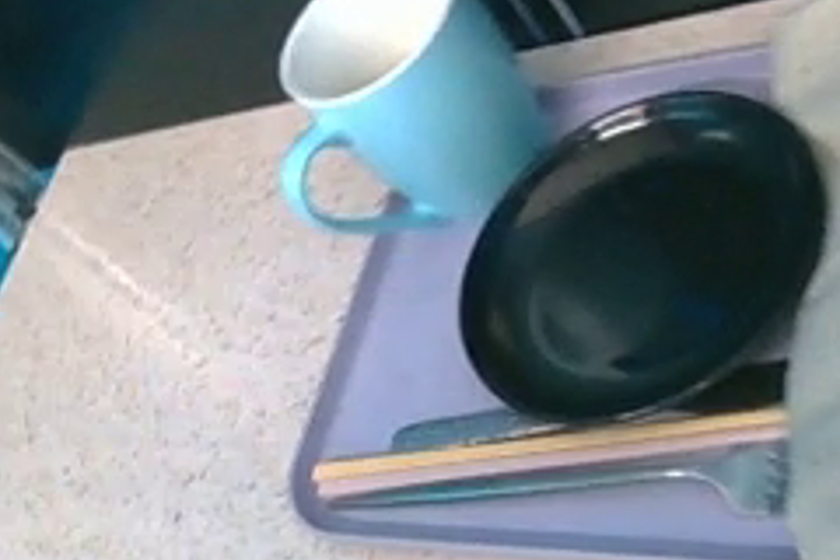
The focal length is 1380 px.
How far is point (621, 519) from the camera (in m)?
0.479
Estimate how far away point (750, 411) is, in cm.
46.7
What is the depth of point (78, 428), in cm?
69.7
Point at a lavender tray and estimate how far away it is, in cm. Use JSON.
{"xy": [400, 369], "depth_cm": 57.9}
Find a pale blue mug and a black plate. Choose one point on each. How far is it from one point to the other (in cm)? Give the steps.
Pale blue mug: at (407, 75), depth ≈ 52.3 cm
Black plate: at (649, 257), depth ≈ 52.3 cm
Gap in the image plane ≈ 11.5 cm
Depth gap = 52.3 − 52.3 = 0.0 cm
Straight-line distance = √(gap in the image plane² + depth gap²) = √(11.5² + 0.0²) = 11.5 cm
